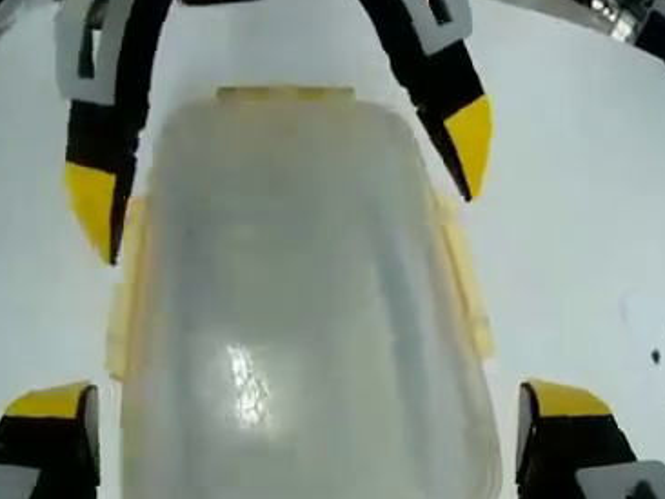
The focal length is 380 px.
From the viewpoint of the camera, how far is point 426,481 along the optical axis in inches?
5.62

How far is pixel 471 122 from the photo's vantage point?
0.128 meters

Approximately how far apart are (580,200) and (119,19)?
316 millimetres

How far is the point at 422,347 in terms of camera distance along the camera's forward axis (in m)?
0.177

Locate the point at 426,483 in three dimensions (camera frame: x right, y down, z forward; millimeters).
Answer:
(42, 103, 142)

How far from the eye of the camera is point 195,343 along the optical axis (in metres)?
0.162

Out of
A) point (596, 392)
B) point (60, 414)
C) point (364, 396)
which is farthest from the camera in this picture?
point (596, 392)

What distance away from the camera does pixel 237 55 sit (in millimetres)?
291

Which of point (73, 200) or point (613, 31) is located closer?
point (73, 200)

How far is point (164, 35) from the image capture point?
11.78 inches

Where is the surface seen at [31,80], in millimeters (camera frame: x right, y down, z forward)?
(-282, -152, 253)

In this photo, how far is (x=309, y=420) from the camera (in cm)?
15.1

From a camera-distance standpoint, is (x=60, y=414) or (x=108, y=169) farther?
(x=108, y=169)

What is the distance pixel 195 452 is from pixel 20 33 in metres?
0.491

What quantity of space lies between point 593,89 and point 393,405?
44.5 cm

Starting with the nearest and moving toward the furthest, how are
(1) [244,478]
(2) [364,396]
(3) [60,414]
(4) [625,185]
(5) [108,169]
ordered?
(3) [60,414]
(5) [108,169]
(1) [244,478]
(2) [364,396]
(4) [625,185]

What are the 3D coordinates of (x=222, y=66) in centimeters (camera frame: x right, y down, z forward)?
(-9.0, -15.0, 28.1)

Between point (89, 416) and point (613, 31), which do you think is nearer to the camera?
point (89, 416)

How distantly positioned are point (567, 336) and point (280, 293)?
0.173m

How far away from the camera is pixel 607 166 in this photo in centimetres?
29.0

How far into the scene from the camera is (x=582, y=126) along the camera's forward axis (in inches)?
12.39

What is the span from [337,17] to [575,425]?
395mm

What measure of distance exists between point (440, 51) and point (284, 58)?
22.2cm
